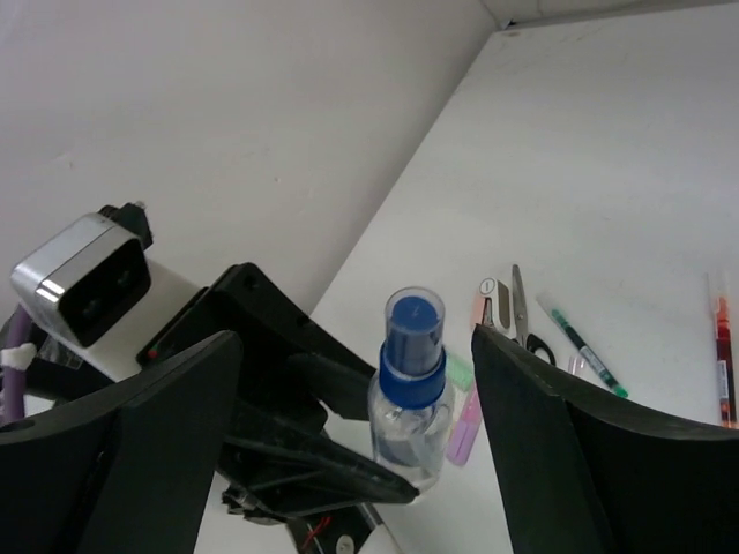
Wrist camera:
**Question:** I want to know how far point (555, 126) is from the camera.
(a) 34 inches
(b) 51 inches
(c) 75 inches
(d) 23 inches
**Answer:** (d) 23 inches

**Question:** how about point (581, 74), is it farther than 10 inches from the camera
(a) Yes
(b) No
**Answer:** (a) Yes

**Question:** In this picture, how far from the camera is point (551, 134)?
(a) 14 inches
(b) 8 inches
(c) 23 inches
(d) 39 inches
**Answer:** (c) 23 inches

**Question:** depth from camera for point (184, 506)
(a) 4 inches
(b) 2 inches
(c) 1 inch
**Answer:** (a) 4 inches

